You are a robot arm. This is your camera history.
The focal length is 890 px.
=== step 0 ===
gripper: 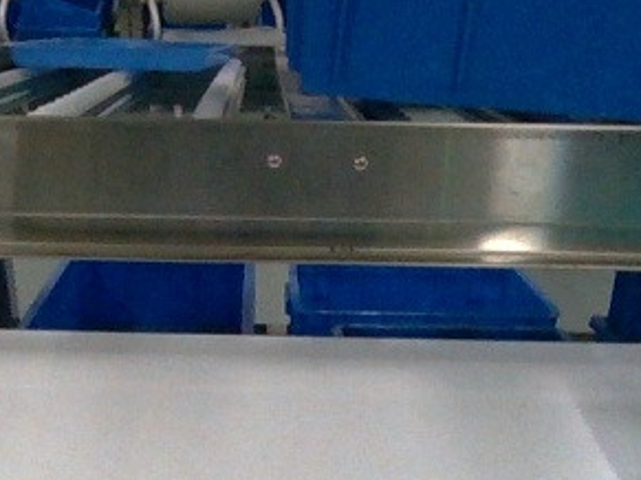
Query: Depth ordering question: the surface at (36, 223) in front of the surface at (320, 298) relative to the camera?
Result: Yes
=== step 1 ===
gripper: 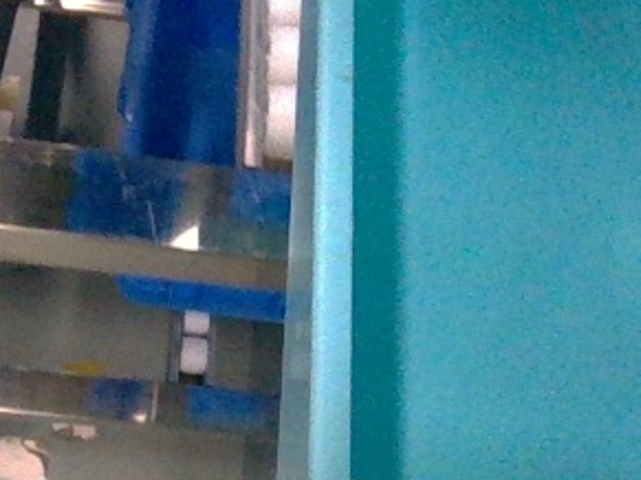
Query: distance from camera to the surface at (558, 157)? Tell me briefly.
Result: I'd estimate 21.4 centimetres.
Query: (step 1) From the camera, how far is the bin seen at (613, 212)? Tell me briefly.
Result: Approximately 21.3 centimetres.
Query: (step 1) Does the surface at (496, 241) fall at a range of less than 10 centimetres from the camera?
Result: No
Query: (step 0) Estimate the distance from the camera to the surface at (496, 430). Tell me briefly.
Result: 58.2 centimetres, roughly.
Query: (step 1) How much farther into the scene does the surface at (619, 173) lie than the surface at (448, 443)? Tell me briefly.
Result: 2.9 centimetres farther.
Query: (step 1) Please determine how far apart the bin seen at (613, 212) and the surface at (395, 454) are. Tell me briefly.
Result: My estimate is 7.8 centimetres.
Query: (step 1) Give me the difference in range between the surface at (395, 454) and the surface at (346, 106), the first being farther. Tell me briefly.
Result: Something like 8.8 centimetres.
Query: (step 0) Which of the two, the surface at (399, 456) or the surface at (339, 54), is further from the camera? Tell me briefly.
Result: Probably the surface at (339, 54).
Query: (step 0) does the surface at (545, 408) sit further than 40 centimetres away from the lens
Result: Yes
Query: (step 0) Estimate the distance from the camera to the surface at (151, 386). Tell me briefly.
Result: Roughly 61.0 centimetres from the viewpoint.
